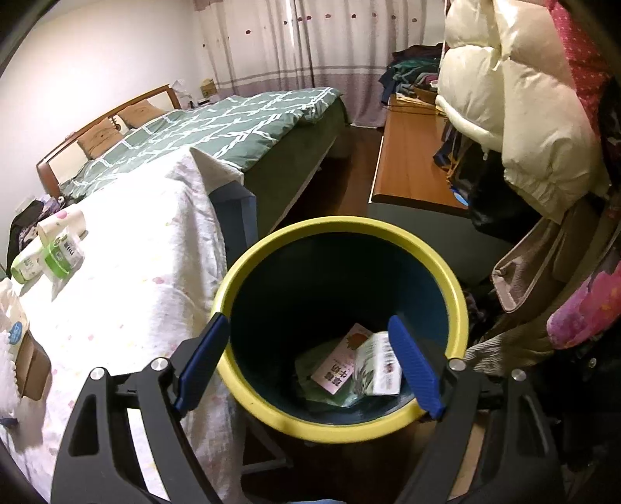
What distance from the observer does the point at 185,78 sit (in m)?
2.261

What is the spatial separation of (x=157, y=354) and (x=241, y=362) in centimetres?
8.2

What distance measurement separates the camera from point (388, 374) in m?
0.221

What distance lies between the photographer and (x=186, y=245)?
0.224 m

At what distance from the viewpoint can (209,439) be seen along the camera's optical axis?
0.373 ft

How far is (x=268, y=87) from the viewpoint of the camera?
8.024 ft

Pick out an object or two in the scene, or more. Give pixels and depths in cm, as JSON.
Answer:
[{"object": "milk carton", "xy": [379, 365], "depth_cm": 23.6}, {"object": "wooden desk", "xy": [411, 151], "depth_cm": 68.1}, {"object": "yellow-rimmed bin", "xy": [446, 271], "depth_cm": 20.4}]

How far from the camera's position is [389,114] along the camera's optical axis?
3.423 ft

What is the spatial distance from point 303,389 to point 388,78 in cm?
223.0

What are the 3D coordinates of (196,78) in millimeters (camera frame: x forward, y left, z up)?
(2439, 1584, 2505)

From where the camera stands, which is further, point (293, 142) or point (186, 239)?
point (293, 142)

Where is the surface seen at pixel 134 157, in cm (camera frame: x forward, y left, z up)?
(121.3, 118.5, 66.4)

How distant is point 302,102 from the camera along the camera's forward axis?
4.321 ft

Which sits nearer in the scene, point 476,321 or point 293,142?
point 476,321

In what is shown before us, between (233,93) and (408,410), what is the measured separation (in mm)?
3511

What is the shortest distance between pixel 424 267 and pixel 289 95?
6.146 feet

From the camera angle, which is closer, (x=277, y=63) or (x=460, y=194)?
(x=460, y=194)

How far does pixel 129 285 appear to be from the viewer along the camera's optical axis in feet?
0.558
